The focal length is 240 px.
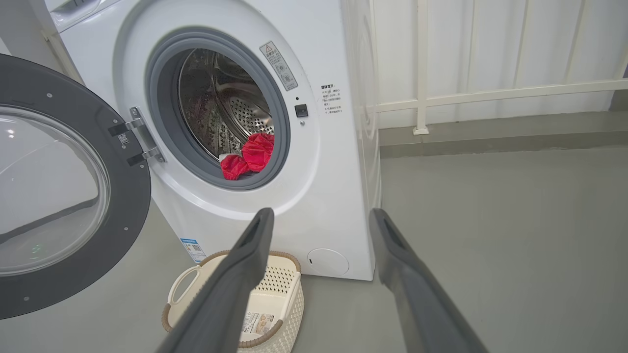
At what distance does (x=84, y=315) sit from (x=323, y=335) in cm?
71.7

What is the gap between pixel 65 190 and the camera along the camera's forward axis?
16.76 inches

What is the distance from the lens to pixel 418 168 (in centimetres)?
104.3

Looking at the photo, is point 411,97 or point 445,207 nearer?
point 445,207

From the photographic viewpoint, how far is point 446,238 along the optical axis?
677 mm

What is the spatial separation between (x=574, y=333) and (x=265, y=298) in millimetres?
631

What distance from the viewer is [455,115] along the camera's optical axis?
1195mm

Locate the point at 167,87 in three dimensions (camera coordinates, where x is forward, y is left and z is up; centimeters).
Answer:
(50.6, 31.0, 18.9)

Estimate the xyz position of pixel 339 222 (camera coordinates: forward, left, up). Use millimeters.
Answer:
(503, -54, -96)

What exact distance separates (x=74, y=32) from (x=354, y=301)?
81.6 centimetres

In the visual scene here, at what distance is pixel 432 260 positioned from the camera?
2.041 feet

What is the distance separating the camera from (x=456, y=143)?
42.05 inches

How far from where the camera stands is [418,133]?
1156 millimetres

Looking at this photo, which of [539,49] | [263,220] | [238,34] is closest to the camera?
[263,220]

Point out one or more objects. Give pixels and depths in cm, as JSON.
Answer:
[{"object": "white railing", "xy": [490, 96], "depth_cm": 100.6}, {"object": "open door", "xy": [59, 196], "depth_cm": 41.9}]

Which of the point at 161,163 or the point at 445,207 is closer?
the point at 161,163

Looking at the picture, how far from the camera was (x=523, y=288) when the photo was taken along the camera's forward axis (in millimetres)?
507

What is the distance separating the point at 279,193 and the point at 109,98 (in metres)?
0.417
